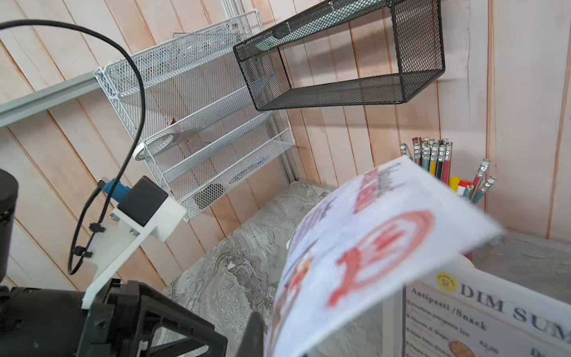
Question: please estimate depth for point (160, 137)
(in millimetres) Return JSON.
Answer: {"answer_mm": 521}

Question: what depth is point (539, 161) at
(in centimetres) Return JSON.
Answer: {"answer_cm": 39.9}

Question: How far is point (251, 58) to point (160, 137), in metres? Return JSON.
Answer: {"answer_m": 0.242}

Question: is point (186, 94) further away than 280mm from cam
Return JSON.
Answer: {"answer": true}

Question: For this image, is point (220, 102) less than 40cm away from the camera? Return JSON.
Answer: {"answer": false}

